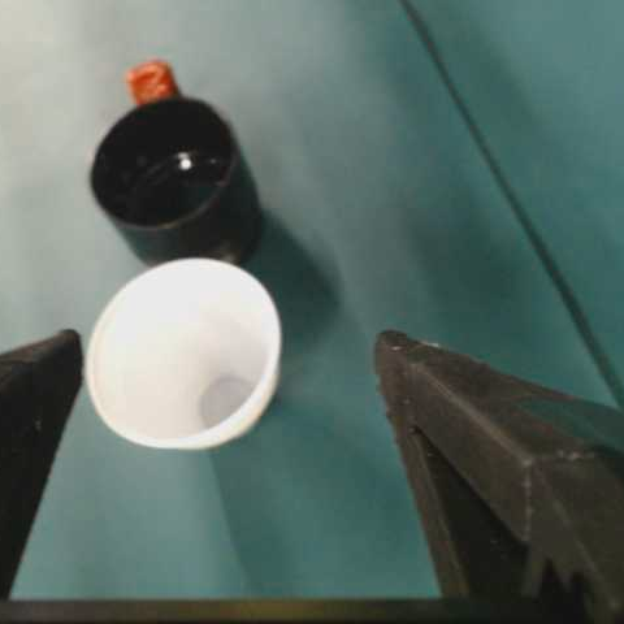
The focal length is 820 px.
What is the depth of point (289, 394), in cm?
38.1
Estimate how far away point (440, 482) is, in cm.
10.3
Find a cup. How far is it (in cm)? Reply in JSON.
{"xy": [172, 182], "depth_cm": 42.8}
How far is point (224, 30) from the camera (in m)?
0.48
